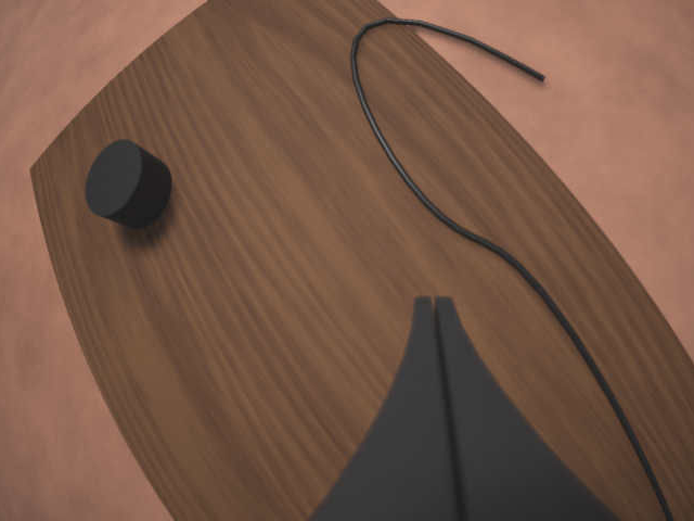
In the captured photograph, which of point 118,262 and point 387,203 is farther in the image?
point 118,262

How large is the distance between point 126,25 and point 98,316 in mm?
228

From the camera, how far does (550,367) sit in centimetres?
16.1

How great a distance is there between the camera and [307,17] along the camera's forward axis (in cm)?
22.1

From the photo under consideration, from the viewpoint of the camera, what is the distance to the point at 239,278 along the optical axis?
19.8 centimetres

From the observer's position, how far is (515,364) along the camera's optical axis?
0.540 ft

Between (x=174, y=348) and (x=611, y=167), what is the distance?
24.1cm

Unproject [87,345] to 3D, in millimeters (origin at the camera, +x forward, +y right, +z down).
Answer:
(213, -159, 51)

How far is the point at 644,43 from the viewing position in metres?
0.177

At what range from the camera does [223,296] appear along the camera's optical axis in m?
0.198

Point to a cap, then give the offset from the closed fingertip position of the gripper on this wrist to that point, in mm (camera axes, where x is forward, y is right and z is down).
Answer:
(128, 185), offset (90, -133, -49)

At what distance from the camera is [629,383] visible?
0.151 m

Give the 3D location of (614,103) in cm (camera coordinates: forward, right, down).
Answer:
(17.6, 14.1, -8.5)

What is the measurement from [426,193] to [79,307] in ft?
0.705

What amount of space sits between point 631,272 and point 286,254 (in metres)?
0.164

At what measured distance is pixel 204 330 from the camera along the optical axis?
19.7cm
